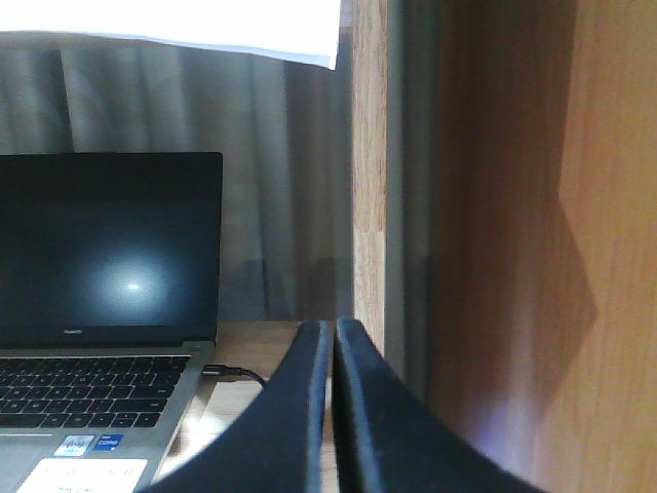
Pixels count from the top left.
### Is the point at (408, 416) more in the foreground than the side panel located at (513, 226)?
Yes

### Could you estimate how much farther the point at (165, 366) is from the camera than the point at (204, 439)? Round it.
Approximately 3 inches

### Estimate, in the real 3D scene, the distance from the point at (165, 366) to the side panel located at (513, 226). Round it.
Approximately 14 inches

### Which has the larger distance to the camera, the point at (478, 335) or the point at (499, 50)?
The point at (478, 335)

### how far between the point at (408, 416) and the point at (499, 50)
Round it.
Approximately 19 inches

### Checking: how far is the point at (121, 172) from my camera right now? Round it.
Approximately 23 inches

